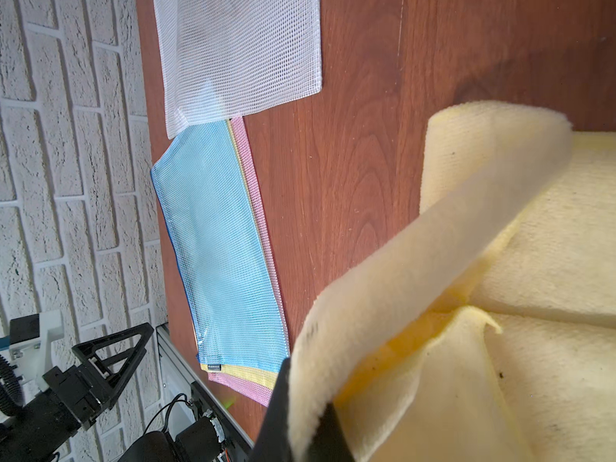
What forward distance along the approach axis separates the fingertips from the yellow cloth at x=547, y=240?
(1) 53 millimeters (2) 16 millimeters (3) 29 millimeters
1

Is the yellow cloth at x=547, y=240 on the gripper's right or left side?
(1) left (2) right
2

